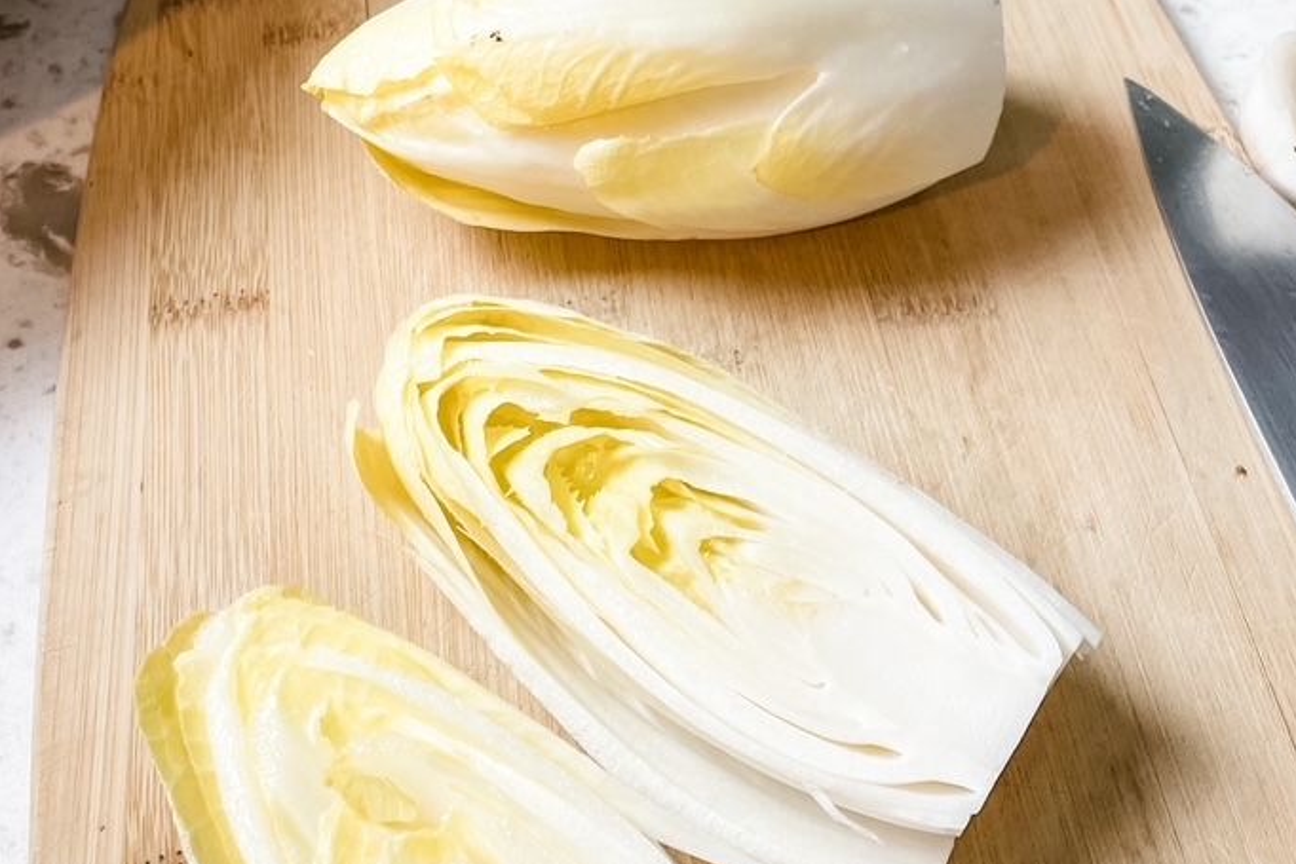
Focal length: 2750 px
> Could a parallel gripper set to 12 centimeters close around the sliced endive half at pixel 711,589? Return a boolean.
True
